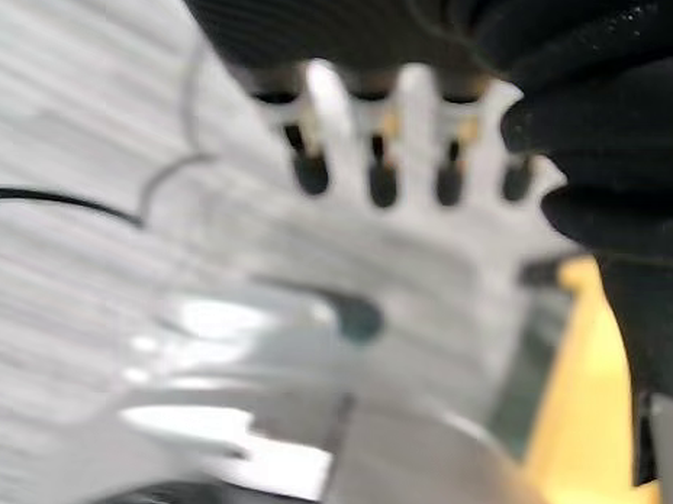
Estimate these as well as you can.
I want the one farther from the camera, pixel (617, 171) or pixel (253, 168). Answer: Pixel (253, 168)
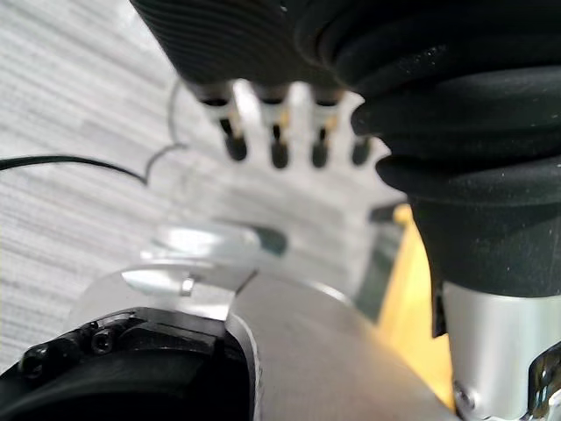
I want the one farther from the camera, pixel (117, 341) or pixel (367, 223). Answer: Pixel (367, 223)
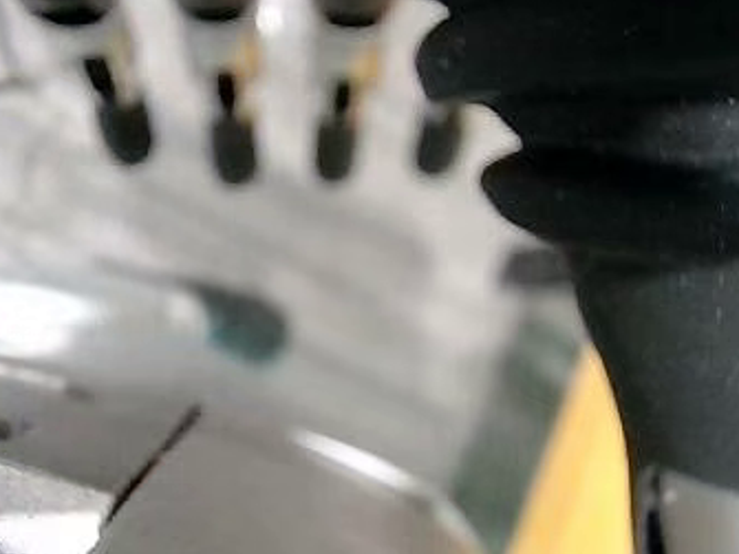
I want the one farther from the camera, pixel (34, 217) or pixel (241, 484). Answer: Pixel (34, 217)
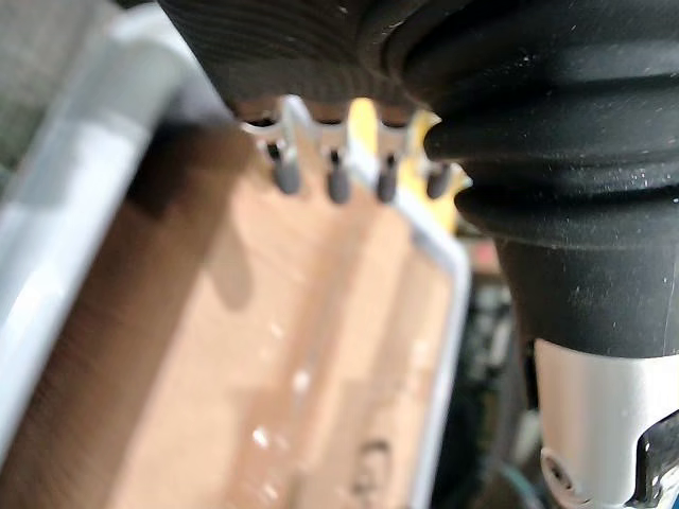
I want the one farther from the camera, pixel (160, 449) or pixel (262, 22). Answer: Pixel (160, 449)
